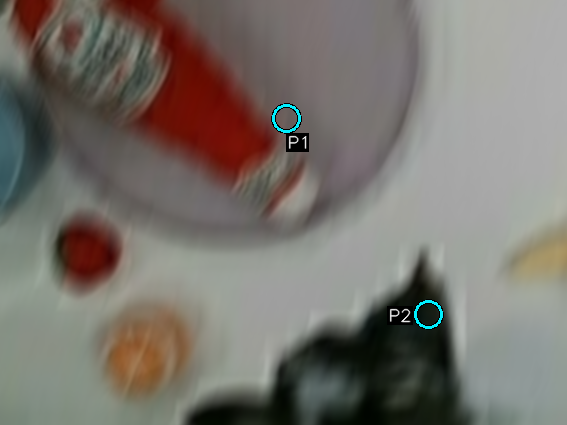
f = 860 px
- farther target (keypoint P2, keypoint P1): keypoint P1
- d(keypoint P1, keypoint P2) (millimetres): 421
